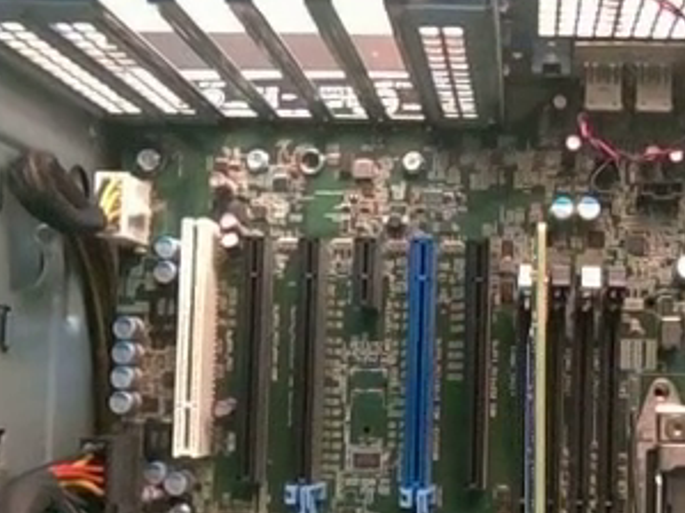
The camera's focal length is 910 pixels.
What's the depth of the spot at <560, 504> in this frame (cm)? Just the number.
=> 31.3
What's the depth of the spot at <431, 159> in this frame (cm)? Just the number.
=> 34.4
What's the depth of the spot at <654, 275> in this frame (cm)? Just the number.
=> 32.1
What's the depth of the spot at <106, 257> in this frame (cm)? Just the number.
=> 35.4
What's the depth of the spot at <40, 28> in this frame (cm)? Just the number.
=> 27.5
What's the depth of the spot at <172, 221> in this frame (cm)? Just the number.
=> 35.9
